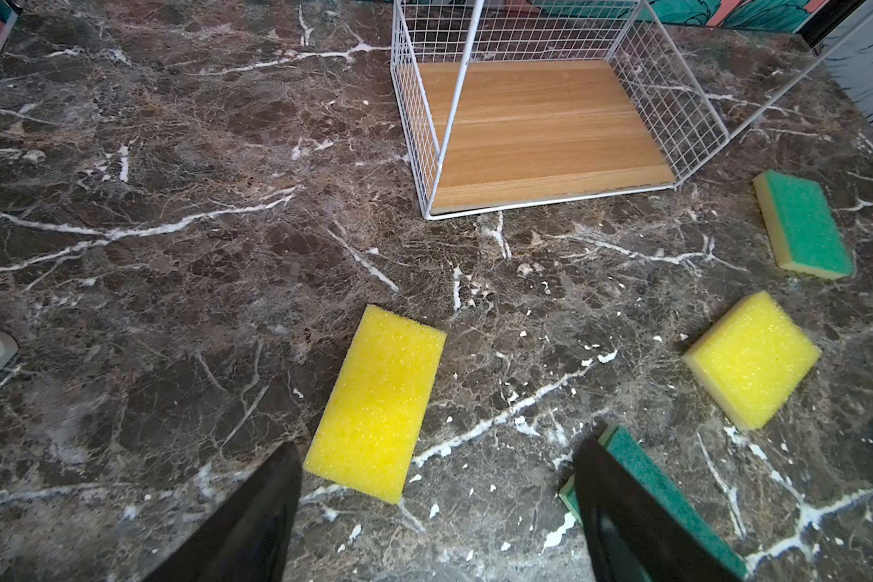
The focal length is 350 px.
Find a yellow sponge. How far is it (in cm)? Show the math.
Location: (360, 452)
Endpoints: (335, 386), (422, 419)
Size in pixels = √((422 − 335)² + (419 − 386)²) = 93 px
Physical size ≈ 6.7 cm
Distance = focal length × physical size / size in pixels = 350 × 6.7 / 93 = 25.2 cm
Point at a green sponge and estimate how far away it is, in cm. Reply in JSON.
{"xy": [806, 243], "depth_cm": 38.7}
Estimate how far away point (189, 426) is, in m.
0.250
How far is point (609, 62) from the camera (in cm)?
49.6
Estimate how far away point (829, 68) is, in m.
0.638
